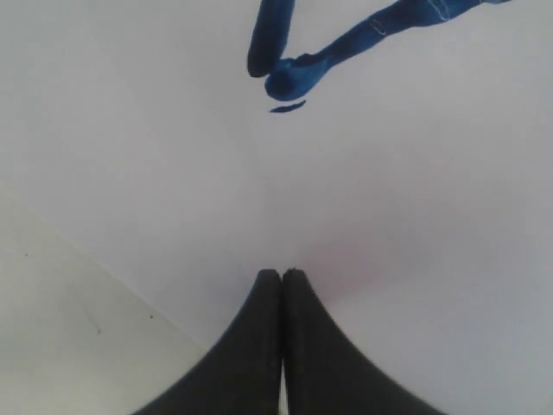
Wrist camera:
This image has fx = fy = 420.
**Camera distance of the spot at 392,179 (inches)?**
5.6 in, roughly.

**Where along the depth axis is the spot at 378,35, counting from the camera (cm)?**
About 14.0 cm.

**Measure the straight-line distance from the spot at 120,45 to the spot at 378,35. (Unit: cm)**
Approximately 8.0 cm.

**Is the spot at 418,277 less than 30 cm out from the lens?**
yes

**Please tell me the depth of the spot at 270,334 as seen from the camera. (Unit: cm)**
About 8.3 cm.

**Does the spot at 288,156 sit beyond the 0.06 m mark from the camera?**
yes

